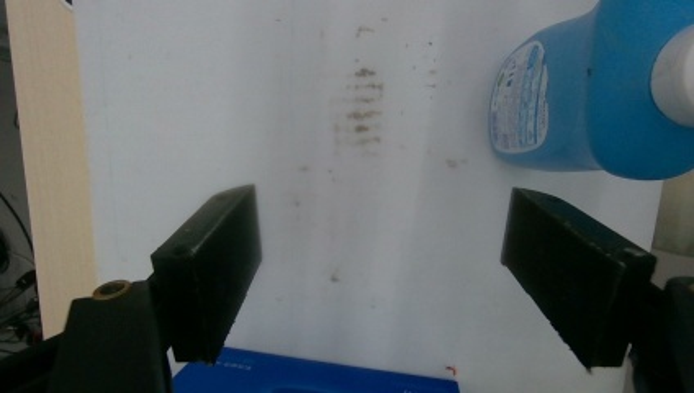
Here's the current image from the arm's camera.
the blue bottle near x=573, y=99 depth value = 5.7 inches
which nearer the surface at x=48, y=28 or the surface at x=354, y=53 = the surface at x=354, y=53
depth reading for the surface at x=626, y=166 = 5.2 inches
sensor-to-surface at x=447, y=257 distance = 12.0 inches
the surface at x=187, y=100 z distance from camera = 12.4 inches
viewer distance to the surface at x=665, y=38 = 4.4 inches
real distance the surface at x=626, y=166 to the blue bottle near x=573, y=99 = 1.3 inches
